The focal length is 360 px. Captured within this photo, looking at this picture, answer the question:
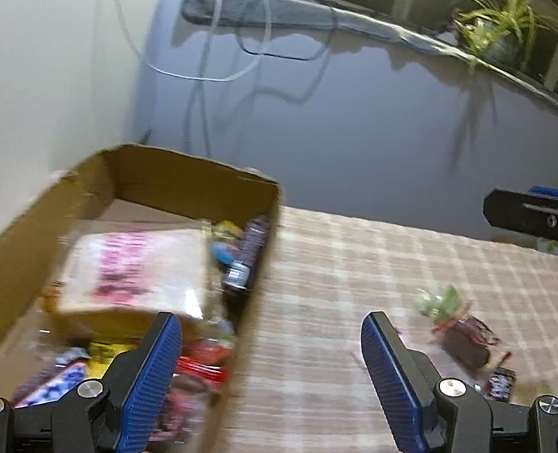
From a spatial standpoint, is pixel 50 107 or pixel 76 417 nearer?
pixel 76 417

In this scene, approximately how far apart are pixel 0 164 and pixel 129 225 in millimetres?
166

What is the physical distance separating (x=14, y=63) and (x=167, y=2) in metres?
0.45

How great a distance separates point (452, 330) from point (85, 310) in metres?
0.28

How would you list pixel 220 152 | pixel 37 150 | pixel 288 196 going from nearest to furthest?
1. pixel 37 150
2. pixel 220 152
3. pixel 288 196

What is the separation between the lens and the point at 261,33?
623 mm

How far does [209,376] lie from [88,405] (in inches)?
5.30

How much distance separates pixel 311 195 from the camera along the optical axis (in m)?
0.85

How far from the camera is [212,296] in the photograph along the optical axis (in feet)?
0.69

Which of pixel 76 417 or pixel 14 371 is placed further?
pixel 14 371

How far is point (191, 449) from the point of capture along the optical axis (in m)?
0.17

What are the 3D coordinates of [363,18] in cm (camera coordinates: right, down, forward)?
(16.7, -40.5, 59.8)

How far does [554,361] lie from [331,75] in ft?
2.08

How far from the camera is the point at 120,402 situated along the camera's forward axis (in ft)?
0.23

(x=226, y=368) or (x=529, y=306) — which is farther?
(x=529, y=306)

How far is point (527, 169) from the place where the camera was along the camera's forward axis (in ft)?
2.57

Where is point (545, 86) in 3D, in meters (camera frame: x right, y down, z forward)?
(1.351, -0.705, 1.325)

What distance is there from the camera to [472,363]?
0.824 feet

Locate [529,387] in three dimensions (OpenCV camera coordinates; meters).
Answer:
(0.236, 0.150, 0.247)

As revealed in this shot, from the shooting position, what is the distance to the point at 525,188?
0.82 m

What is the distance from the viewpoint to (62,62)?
12.54 inches

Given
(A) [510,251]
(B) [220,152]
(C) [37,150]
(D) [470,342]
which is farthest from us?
(B) [220,152]

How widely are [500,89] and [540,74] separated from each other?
3.705 feet
